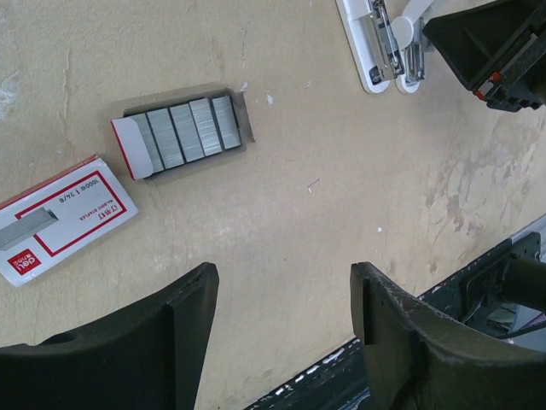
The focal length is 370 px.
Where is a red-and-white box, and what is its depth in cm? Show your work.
Position in the image: (29, 232)
Edges: (30, 188), (70, 255)
Size in the image = √((70 − 30)² + (255 − 188)²) = 78 px
Physical size ≈ 3.8 cm
Depth = focal length × physical size ÷ size in the image = 370 × 3.8 ÷ 78 = 18.0 cm
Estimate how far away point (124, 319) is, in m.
0.09
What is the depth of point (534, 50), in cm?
22.2
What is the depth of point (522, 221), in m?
0.54
